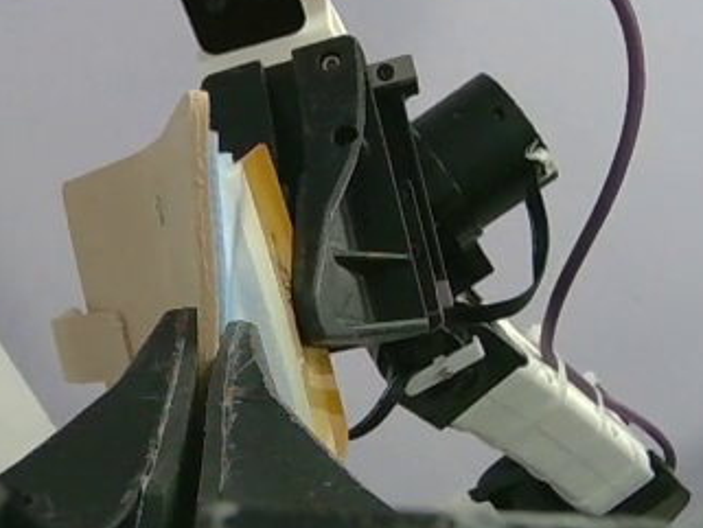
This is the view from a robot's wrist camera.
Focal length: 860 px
**Question:** How far away does the spot at pixel (191, 461) sit from the point where this was shot?
**Answer:** 8.8 cm

**Question:** Please compute the straight-line distance between the spot at pixel (658, 84) and the spot at pixel (452, 36).
**Answer:** 21.3 cm

**Question:** Where along the depth axis is the spot at pixel (680, 314), counting from the camera?
**Answer:** 91.2 cm

**Question:** the camera and the spot at pixel (452, 36) less than 140 cm apart? Answer yes or no.
**Answer:** yes

**Question:** For this image, determine the depth of the spot at pixel (542, 108).
**Answer:** 89.7 cm

**Question:** Guess how far the spot at pixel (658, 84) is from the lens.
**Answer:** 90.8 cm

